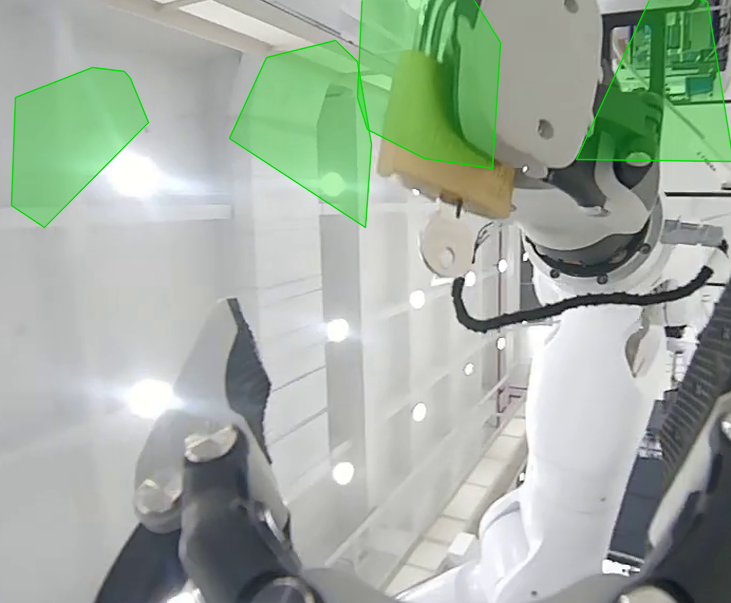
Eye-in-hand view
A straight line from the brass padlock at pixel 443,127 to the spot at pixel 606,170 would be 0.07 m long.
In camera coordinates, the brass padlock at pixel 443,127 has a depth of 0.13 m.
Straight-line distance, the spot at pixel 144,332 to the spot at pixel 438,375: 3.79 m.
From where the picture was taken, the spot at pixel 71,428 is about 4.16 m away.
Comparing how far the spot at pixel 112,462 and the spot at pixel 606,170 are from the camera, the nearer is the spot at pixel 606,170.
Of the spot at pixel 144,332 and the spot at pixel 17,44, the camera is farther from the spot at pixel 144,332.
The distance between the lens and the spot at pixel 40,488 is 4.10 m.
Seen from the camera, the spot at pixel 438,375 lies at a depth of 6.84 m.
